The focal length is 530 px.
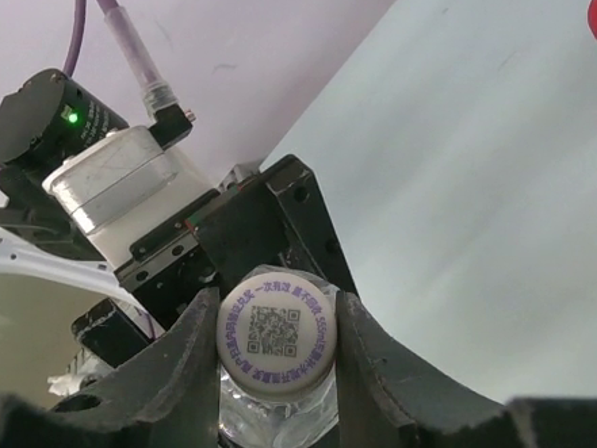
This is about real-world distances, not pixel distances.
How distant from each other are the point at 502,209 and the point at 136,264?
0.345 m

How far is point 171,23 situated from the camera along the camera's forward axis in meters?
0.717

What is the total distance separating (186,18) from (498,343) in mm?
569

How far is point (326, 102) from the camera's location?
29.80 inches

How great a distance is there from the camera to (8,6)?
646mm

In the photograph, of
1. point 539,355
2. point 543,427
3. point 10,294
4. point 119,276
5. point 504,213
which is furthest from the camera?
point 10,294

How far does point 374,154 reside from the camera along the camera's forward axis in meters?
0.635

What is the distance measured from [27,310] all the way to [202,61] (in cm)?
56.4

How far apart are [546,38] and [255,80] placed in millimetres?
418

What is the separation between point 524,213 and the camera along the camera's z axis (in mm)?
455

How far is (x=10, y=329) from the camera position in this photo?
96.6cm

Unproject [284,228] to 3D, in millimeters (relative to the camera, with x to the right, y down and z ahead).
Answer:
(-7, 2, 258)

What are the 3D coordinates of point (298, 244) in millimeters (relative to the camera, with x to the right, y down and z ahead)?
(0, 10, 257)

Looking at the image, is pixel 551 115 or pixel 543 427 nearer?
pixel 543 427

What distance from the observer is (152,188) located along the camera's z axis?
0.757ft

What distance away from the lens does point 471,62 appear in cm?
57.5

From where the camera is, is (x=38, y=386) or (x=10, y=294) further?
(x=38, y=386)

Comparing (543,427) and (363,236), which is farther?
(363,236)

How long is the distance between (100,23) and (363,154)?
384mm

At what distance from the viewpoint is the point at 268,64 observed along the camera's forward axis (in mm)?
791

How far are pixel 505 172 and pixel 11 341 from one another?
0.931 m

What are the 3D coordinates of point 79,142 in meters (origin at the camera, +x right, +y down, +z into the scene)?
(-0.111, -0.041, 0.266)

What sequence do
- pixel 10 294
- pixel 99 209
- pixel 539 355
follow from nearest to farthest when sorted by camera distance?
pixel 99 209, pixel 539 355, pixel 10 294
